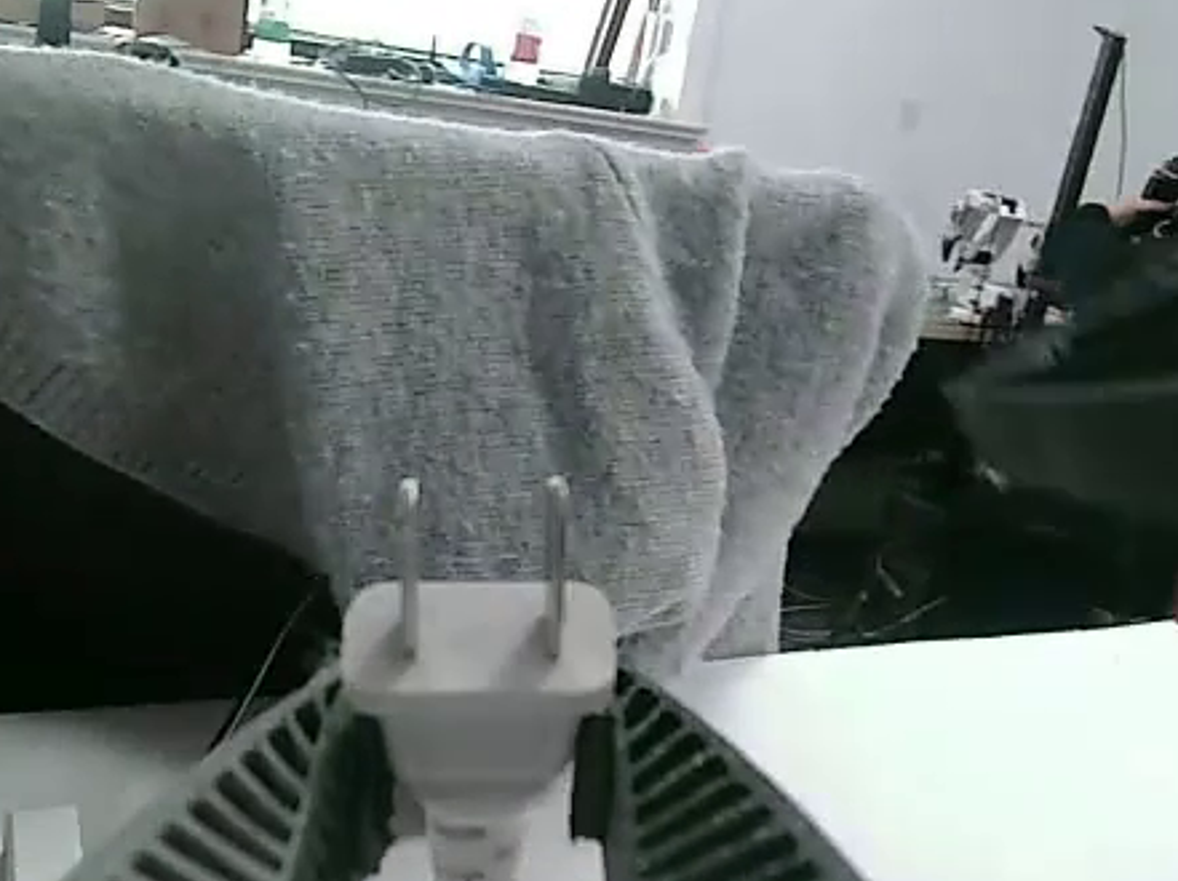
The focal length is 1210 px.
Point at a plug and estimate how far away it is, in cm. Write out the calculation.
Position in the image: (479, 676)
Edge pixels: (348, 694), (610, 694)
Apparent span = 610 - 348 = 262 px
Real span ≈ 2.5 cm
Depth = focal length * real span / apparent span = 1210 * 2.5 / 262 = 11.5 cm
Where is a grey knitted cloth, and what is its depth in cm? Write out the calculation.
Position in the image: (279, 305)
Edge pixels: (222, 521), (287, 99)
Apparent span = sqrt((287 - 222)^2 + (521 - 99)^2) = 427 px
Real span ≈ 14.0 cm
Depth = focal length * real span / apparent span = 1210 * 14.0 / 427 = 39.7 cm
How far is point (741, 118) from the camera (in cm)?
259.2
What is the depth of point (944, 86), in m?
2.652
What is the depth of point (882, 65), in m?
2.604
